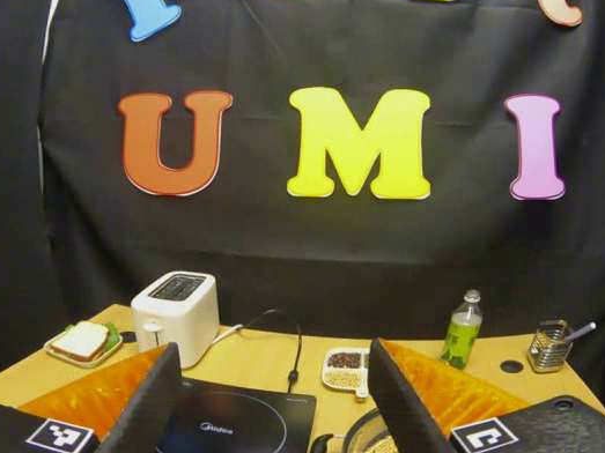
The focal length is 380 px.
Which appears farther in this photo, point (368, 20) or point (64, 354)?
point (368, 20)

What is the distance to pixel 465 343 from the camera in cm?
59.8

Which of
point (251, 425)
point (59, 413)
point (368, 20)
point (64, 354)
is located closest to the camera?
point (59, 413)

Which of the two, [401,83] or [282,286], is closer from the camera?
[401,83]

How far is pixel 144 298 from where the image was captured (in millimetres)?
616

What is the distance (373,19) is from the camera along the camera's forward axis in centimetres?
73.4

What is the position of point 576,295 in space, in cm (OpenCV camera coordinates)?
(75.0, 23.6, 79.6)

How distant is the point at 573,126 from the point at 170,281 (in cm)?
104.2

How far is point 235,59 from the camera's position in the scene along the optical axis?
779 mm

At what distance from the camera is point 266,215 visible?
860 mm

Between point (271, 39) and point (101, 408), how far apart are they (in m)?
0.878

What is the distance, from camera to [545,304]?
828 millimetres

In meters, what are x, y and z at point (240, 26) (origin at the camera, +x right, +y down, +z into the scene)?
(-0.147, -0.544, 0.757)

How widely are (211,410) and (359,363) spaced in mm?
310

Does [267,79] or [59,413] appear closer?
[59,413]

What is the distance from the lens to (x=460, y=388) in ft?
0.353

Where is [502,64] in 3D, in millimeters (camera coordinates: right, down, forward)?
(499, -433, 727)

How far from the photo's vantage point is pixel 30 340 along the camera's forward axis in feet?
2.552

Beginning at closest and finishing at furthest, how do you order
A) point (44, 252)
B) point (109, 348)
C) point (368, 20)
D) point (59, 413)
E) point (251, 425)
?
1. point (59, 413)
2. point (251, 425)
3. point (109, 348)
4. point (368, 20)
5. point (44, 252)

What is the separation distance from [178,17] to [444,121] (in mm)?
724

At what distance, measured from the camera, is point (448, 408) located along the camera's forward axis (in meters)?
0.096

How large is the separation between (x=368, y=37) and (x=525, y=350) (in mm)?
890

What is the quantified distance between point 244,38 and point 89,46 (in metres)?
0.458
